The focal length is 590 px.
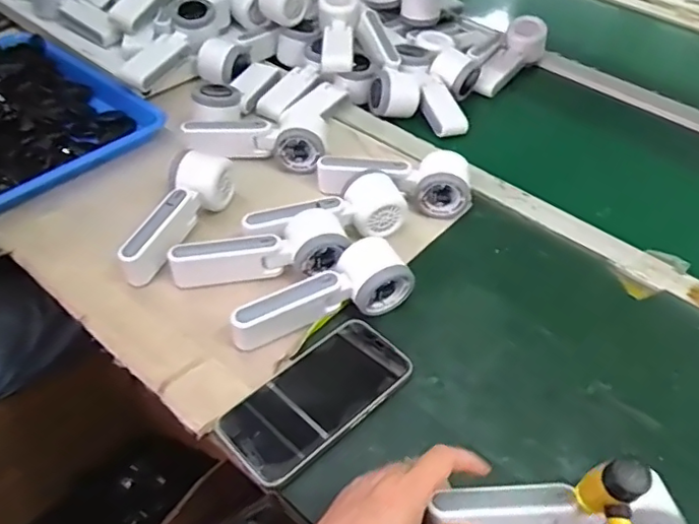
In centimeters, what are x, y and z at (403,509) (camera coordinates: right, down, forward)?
(3.3, 15.2, 36.4)

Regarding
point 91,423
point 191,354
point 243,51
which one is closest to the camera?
point 191,354

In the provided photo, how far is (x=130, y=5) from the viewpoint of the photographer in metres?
0.795

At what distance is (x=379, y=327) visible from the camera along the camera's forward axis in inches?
21.71

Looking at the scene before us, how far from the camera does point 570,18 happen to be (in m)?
1.241

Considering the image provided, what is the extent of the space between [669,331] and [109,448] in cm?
86.3

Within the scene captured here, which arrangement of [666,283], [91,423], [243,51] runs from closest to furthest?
[666,283] → [243,51] → [91,423]

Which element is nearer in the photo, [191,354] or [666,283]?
[191,354]

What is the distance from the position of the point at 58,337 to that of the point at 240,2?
1.729ft

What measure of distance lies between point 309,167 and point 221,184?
0.385 ft

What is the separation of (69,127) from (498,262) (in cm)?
51.8

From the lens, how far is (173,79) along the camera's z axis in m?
0.783

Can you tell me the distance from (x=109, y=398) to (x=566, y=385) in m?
0.734

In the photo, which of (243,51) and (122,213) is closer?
(122,213)

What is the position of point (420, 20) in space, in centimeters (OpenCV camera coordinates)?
(10.9, -37.3, 91.8)

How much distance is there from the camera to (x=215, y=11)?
2.654 ft

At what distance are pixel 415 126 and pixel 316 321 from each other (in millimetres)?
380

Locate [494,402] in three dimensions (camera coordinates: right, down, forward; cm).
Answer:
(12.3, 12.0, 50.5)

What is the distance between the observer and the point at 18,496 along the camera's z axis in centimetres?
91.8

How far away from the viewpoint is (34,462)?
92.2 centimetres

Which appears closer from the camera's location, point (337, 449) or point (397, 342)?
point (337, 449)

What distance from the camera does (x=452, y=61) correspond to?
83.3 centimetres

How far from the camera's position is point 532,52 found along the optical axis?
0.911 metres
